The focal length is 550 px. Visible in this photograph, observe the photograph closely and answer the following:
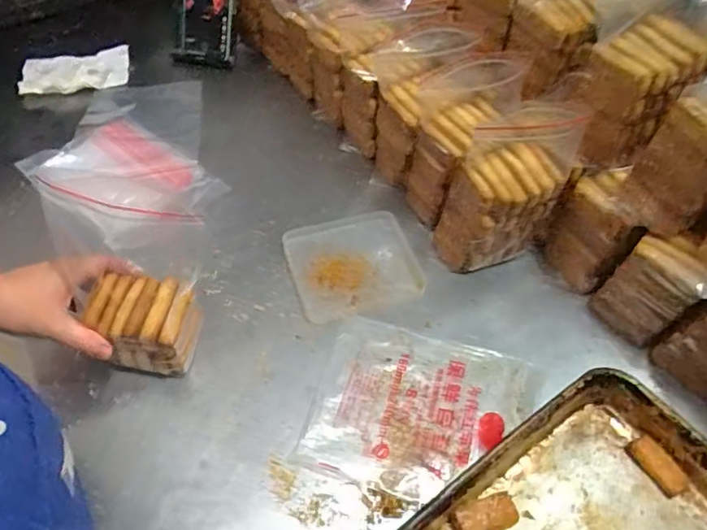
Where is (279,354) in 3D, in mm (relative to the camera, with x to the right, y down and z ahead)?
(-79, 96, 587)

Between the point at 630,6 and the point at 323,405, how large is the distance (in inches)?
19.30

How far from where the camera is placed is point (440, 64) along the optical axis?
0.617 metres

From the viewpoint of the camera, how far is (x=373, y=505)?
0.498m

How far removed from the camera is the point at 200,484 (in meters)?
0.509

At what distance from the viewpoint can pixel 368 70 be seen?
0.718 m

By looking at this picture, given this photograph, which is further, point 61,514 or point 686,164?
point 686,164

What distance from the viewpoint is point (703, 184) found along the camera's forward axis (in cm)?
49.8

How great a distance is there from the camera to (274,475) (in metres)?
0.513

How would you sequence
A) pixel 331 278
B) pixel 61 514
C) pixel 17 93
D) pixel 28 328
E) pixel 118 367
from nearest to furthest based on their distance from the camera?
pixel 61 514 < pixel 28 328 < pixel 118 367 < pixel 331 278 < pixel 17 93

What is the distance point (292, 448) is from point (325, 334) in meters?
0.129

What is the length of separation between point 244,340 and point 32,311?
7.98 inches

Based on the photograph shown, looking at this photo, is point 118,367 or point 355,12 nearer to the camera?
point 118,367

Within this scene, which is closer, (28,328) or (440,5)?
(28,328)

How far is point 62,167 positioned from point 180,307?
34.1cm

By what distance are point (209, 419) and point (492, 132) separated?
40.8cm

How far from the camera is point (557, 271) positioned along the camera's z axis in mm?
668

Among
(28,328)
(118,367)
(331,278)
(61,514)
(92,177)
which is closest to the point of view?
(61,514)

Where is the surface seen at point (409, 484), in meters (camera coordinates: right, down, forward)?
(0.051, 0.202, 0.506)

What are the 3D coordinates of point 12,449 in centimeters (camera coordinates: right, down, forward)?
(-22.2, 12.0, 35.9)

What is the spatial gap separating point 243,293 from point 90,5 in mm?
678

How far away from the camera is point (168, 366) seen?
551 millimetres

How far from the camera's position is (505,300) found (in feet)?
2.155
